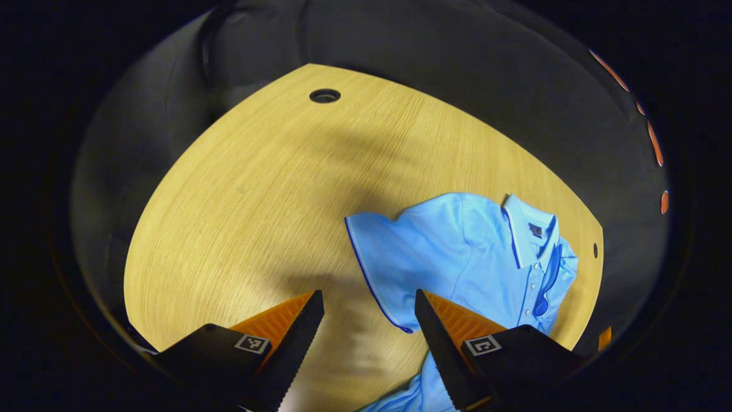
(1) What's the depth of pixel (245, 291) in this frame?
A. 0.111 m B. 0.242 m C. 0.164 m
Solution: C
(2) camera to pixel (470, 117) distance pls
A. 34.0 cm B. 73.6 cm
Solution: A
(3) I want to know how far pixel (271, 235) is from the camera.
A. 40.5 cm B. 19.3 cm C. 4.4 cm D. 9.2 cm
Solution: B
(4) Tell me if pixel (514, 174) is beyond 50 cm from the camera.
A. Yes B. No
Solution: B
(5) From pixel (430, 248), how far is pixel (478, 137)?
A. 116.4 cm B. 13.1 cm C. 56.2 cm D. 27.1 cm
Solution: D
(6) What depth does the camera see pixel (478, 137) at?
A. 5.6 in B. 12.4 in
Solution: B
